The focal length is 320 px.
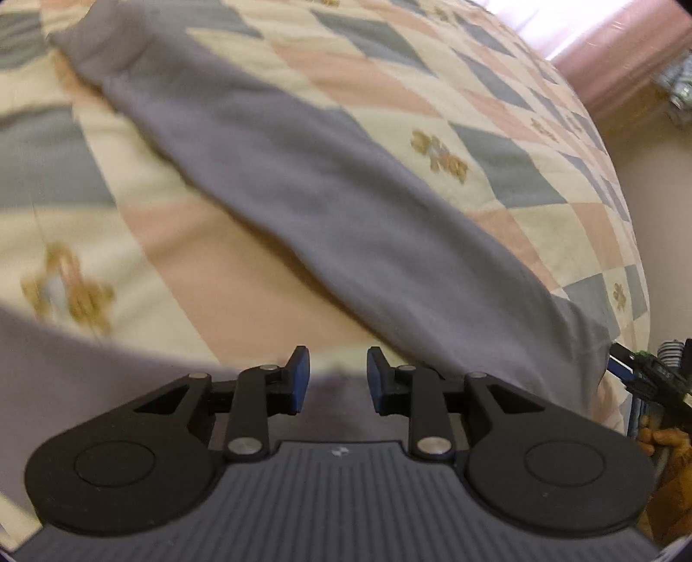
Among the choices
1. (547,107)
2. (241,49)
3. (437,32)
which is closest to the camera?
(241,49)

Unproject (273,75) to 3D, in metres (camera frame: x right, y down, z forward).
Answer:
(-0.072, -0.215, 0.293)

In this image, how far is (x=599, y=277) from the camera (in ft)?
1.391

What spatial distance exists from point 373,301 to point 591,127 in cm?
115.3

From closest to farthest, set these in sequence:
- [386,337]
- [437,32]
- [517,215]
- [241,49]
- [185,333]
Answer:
[185,333], [386,337], [241,49], [517,215], [437,32]

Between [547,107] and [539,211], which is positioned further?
[547,107]

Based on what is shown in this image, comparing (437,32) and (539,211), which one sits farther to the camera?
(437,32)

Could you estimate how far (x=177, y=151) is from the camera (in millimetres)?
212

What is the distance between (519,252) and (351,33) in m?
0.388

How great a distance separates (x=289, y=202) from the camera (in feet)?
0.760

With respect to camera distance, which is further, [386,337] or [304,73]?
[304,73]

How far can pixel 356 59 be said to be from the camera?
0.350 metres

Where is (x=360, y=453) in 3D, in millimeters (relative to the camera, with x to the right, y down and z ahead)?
(4, 36, 59)

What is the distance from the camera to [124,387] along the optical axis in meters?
0.153

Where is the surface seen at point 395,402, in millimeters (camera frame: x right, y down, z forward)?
(17, 39, 94)

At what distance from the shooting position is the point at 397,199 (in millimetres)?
288

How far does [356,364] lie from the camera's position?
20.9 centimetres

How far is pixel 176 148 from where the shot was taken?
212 mm

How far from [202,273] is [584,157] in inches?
32.43

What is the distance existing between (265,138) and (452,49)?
47.7 centimetres

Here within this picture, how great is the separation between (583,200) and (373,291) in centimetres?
46.2

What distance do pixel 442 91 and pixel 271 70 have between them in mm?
249

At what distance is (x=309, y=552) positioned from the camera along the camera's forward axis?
35 mm
